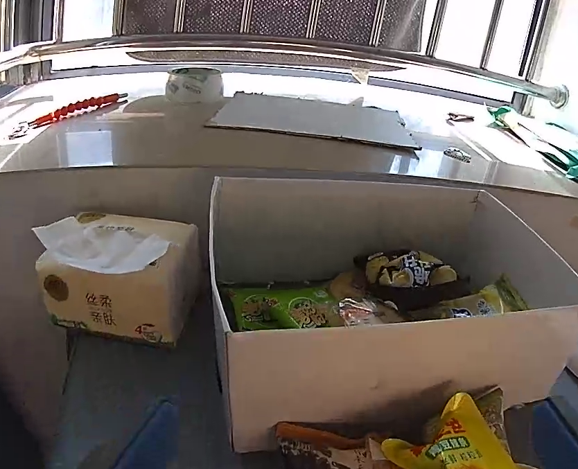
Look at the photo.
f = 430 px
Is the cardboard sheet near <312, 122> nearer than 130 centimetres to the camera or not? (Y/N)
Y

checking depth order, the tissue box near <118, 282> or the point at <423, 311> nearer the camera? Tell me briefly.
Should be the tissue box near <118, 282>.

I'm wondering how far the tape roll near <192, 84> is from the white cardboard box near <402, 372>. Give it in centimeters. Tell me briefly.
Straight line: 53.8 centimetres.

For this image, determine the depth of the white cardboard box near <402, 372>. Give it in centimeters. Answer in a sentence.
The white cardboard box near <402, 372> sits about 25.4 centimetres away.

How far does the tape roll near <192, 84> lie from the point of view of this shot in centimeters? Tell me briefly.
Maybe 62.3 centimetres.

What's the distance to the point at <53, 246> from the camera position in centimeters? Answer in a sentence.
The point at <53, 246> sits about 30.9 centimetres away.

